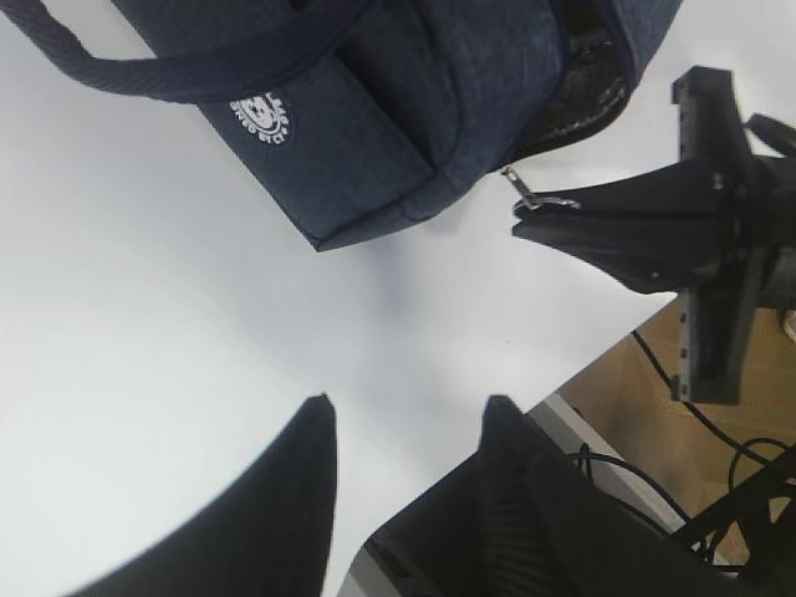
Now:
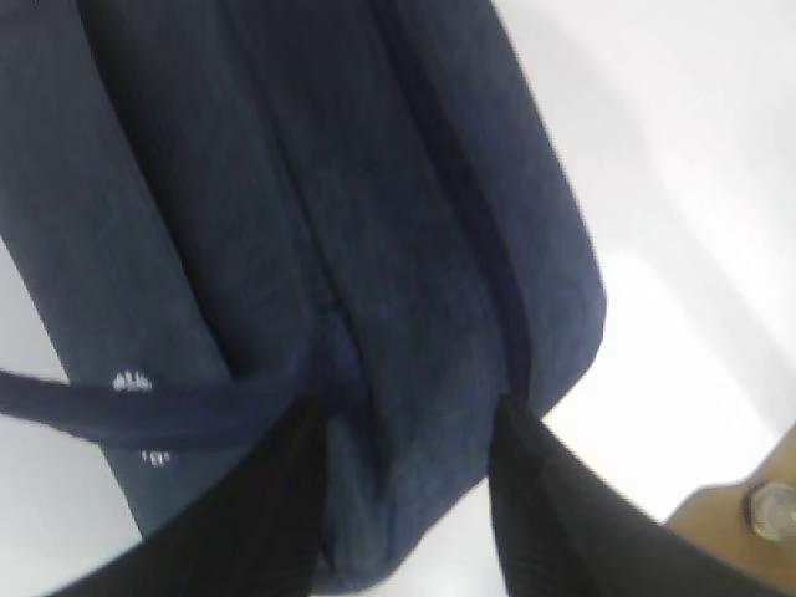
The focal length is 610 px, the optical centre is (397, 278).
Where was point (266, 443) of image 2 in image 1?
on the gripper
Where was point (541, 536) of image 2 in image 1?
on the gripper
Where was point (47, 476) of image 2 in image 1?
[146, 199]
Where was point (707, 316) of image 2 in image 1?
[775, 90]
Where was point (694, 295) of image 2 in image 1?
[766, 67]
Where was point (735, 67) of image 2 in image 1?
out of view
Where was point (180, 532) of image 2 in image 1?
on the gripper
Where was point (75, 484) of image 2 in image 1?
[170, 207]
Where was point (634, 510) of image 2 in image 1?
on the gripper
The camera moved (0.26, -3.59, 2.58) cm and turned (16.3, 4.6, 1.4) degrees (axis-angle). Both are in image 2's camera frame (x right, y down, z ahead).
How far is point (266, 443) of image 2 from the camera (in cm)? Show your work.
Match in image 1: it moves with the camera, so can't triangulate
Depth by eye ≈ 9.4 cm
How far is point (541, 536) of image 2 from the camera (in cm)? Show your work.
Match in image 1: it moves with the camera, so can't triangulate
Depth by eye ≈ 8.5 cm
